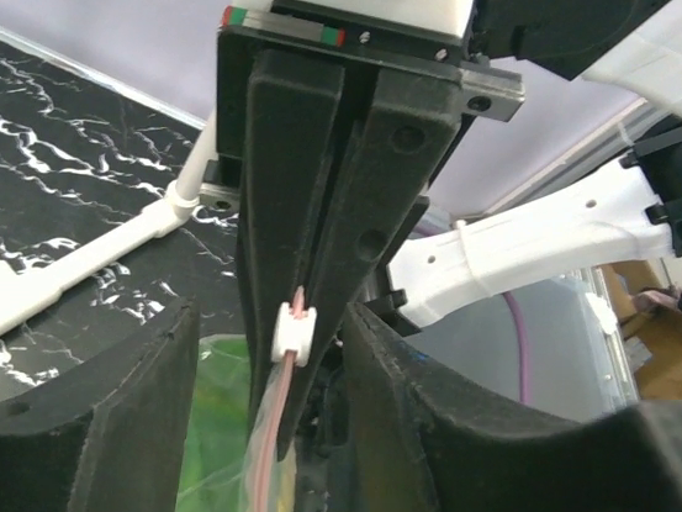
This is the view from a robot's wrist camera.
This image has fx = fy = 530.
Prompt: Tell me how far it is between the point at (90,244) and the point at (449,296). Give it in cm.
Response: roughly 31.4 cm

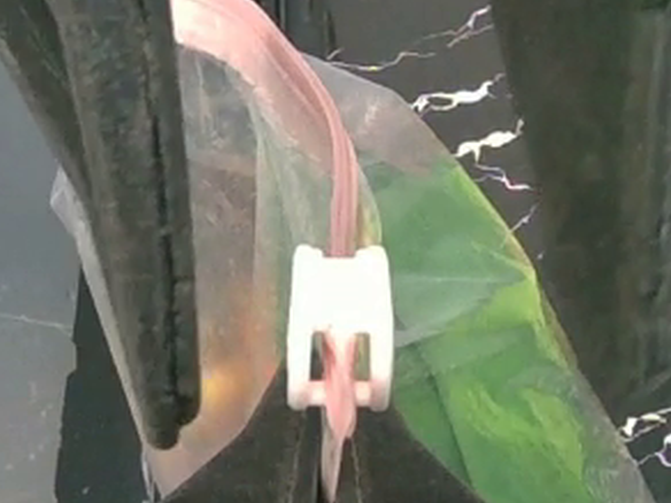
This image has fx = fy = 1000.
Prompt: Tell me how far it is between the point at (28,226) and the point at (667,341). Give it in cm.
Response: roughly 54.8 cm

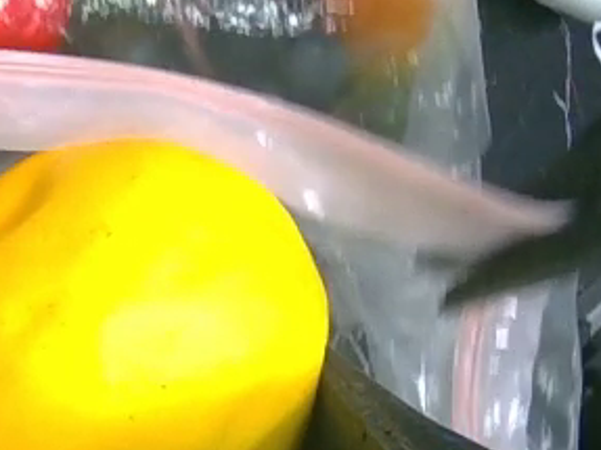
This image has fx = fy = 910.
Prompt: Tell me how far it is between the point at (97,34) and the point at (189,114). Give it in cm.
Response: roughly 4.7 cm

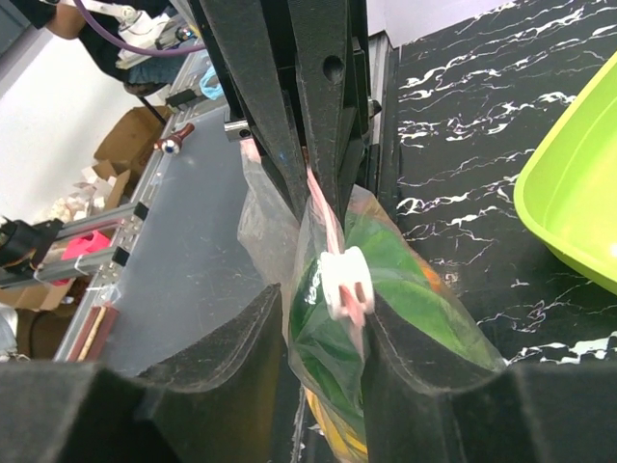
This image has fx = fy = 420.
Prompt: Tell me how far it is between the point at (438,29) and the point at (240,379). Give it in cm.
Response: roughly 81.0 cm

